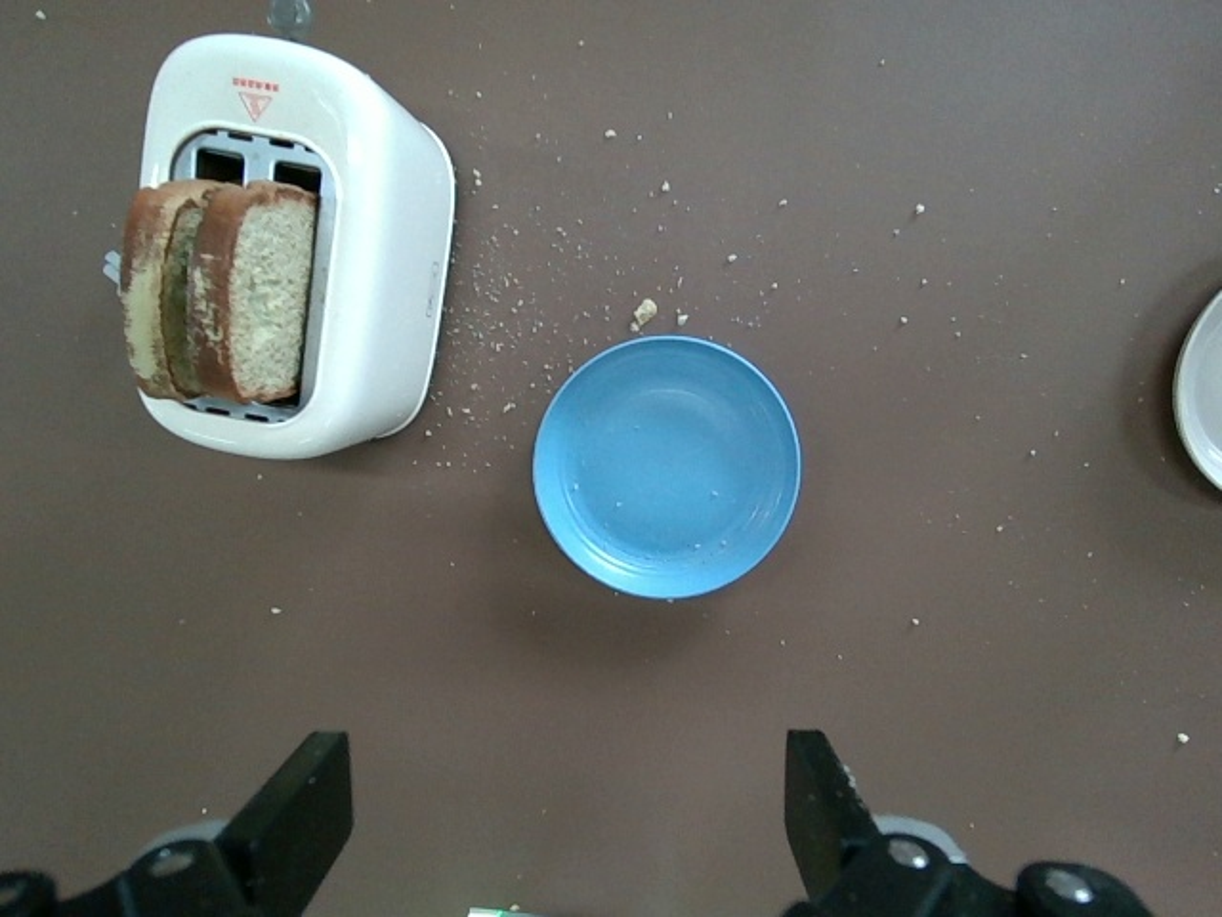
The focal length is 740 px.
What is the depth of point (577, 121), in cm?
52.6
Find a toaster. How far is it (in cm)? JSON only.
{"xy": [243, 106], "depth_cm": 37.6}
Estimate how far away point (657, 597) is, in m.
0.560
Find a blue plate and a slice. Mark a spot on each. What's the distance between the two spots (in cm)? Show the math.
Blue plate: at (669, 457), depth ≈ 56.4 cm
Slice: at (249, 285), depth ≈ 34.2 cm
Difference in the image plane ≈ 22.4 cm
Depth difference = 56.4 - 34.2 = 22.2 cm
Total distance = √(difference in the image plane² + depth difference²) = √(22.4² + 22.2²) = 31.5 cm
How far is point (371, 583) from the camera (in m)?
0.591
